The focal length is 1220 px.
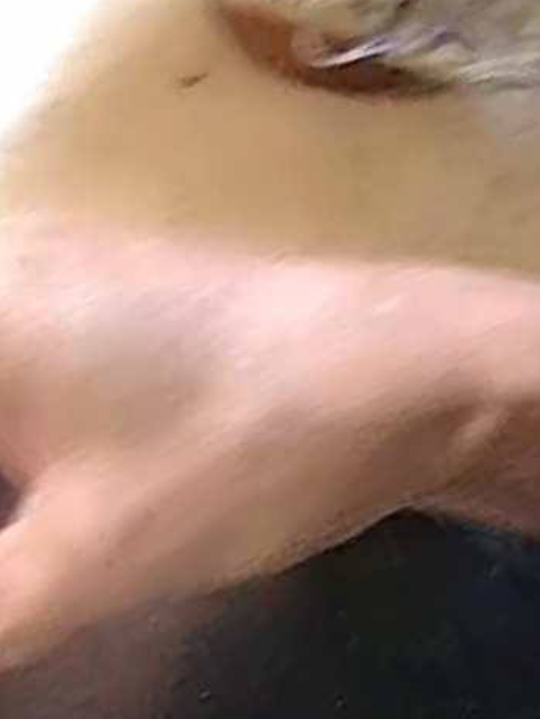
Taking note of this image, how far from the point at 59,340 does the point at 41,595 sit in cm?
3.8

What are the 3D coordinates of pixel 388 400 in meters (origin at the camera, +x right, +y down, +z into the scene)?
(0.017, 0.006, 0.178)

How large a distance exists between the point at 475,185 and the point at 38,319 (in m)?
0.16

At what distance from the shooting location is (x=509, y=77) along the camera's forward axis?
240 mm

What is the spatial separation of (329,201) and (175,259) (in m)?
0.12

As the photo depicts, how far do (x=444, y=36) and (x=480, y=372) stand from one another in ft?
0.28

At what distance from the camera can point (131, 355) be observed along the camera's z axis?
17.4cm

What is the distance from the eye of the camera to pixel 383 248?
301mm

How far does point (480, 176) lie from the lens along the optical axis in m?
0.31

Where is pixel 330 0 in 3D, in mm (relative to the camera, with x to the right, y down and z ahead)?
(12, -71, 237)

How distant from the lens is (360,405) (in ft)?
0.58

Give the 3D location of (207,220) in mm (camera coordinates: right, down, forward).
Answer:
(-15, -34, 300)

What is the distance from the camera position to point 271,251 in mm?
300

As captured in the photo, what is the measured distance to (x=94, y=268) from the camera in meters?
0.18

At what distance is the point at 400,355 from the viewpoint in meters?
0.18

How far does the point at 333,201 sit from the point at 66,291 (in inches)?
5.30

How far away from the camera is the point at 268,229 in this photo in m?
0.30

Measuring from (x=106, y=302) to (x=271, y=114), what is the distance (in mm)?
139
